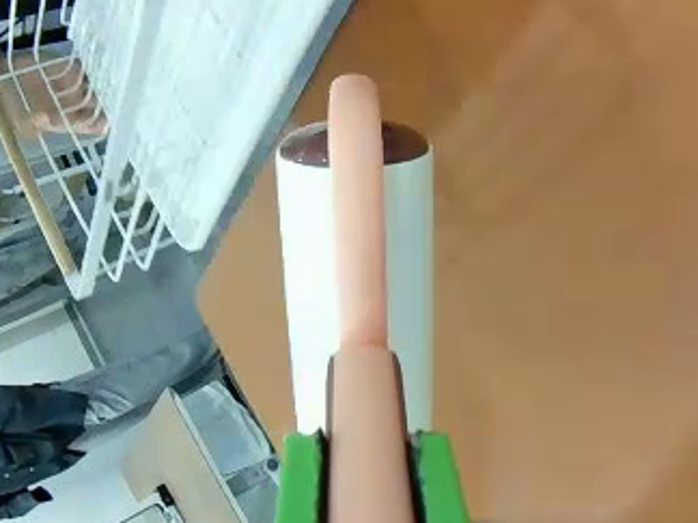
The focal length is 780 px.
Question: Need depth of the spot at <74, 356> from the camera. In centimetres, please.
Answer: 498.7

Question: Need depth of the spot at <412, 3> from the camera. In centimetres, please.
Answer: 60.0

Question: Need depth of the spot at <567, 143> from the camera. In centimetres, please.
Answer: 52.0

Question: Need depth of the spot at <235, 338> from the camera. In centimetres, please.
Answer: 111.8

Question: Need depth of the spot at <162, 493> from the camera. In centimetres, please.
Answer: 241.0

